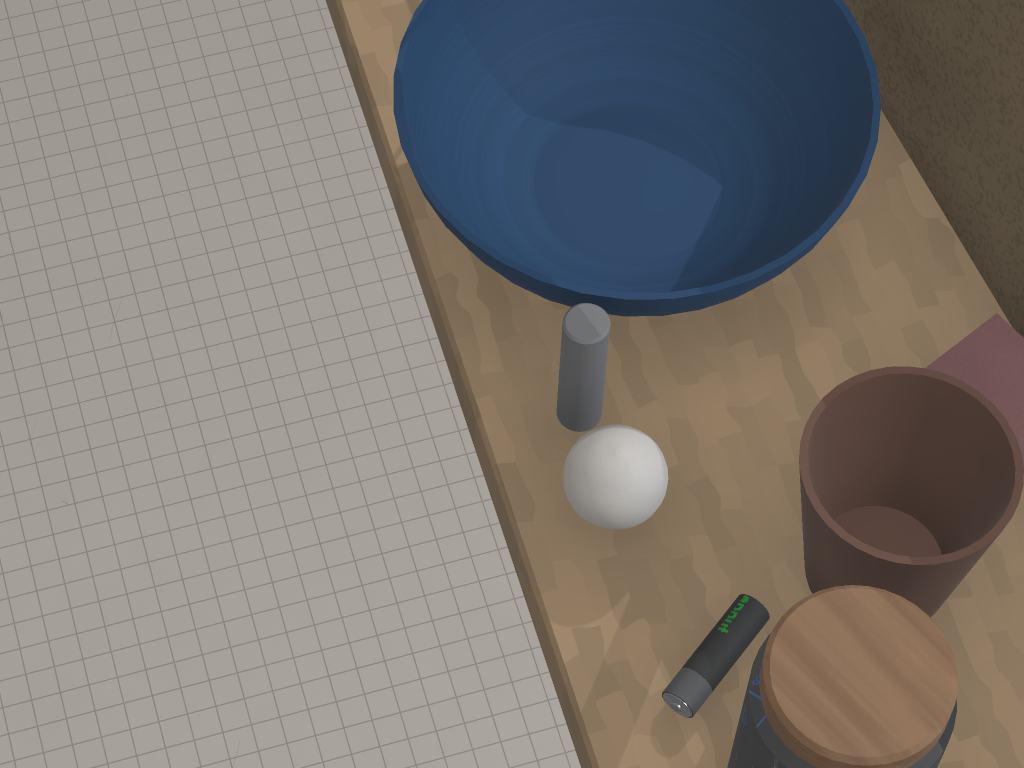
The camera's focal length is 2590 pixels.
The camera is separated from the bowl near [637, 140] by 107 cm.
The ball near [615, 477] appears at a camera distance of 96 cm.
The depth at the spot at [706, 163] is 107 cm.
